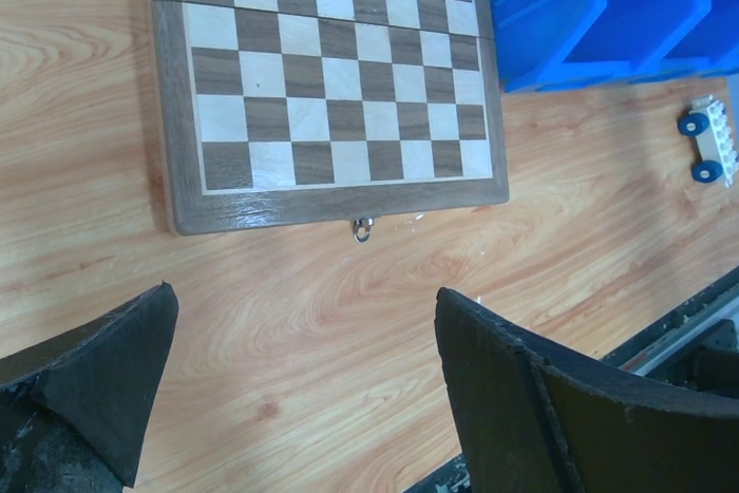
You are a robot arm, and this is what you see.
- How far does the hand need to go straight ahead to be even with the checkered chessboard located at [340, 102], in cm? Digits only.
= 20.5
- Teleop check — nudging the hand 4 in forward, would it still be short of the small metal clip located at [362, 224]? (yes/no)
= yes
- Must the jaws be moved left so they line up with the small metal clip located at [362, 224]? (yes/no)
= no
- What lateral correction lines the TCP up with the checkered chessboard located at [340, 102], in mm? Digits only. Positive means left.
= -25
